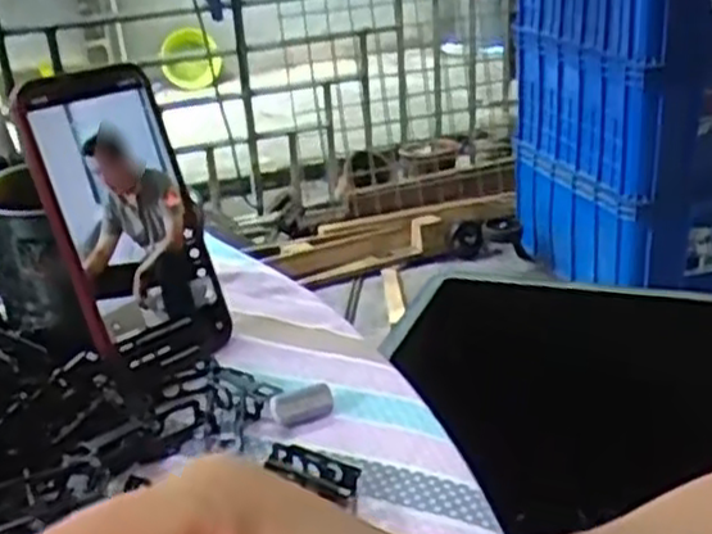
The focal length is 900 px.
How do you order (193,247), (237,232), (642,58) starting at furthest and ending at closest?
1. (237,232)
2. (642,58)
3. (193,247)

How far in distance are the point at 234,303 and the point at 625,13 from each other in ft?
5.540

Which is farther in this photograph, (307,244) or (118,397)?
(307,244)

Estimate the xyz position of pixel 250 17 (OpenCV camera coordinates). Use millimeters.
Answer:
(-331, -785, 2838)

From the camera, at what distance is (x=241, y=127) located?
2940 mm

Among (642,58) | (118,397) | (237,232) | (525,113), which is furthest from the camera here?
(237,232)

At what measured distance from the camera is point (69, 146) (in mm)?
458

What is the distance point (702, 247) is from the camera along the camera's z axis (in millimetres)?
2217

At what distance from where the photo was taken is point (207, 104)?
2.817 metres

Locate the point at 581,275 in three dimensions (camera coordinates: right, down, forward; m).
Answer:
(0.632, 0.023, 2.499)

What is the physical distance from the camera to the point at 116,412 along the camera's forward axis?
435 mm

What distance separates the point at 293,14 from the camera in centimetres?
275.2

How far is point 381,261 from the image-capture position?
2590 mm

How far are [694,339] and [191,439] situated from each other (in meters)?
0.608

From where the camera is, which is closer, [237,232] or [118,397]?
[118,397]

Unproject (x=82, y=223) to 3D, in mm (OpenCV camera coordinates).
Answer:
(-138, -22, 460)

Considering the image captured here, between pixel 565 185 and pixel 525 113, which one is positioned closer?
pixel 565 185

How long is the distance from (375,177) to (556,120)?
0.735 meters

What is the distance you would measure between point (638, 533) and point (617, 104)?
82.89 inches

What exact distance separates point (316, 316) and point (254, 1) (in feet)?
7.838

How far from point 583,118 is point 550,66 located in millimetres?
169

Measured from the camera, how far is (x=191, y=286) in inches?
19.55

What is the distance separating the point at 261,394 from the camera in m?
0.441
